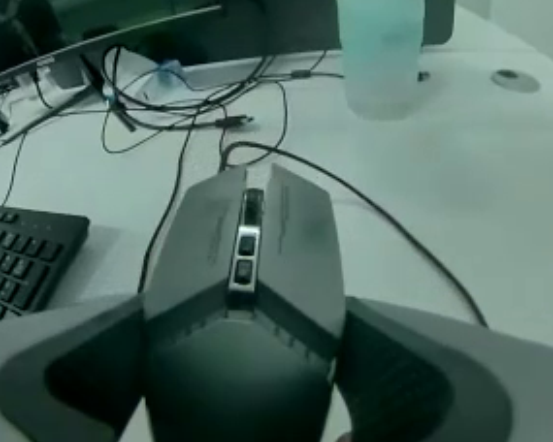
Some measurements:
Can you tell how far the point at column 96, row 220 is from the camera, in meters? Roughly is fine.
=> 0.24 meters
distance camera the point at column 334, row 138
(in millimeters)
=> 269 millimeters
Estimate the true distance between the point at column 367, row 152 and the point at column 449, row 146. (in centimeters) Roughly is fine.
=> 8 centimeters
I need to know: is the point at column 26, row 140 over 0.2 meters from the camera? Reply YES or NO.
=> YES
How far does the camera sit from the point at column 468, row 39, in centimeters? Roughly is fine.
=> 41 centimeters
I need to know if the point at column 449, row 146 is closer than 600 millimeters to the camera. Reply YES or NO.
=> YES
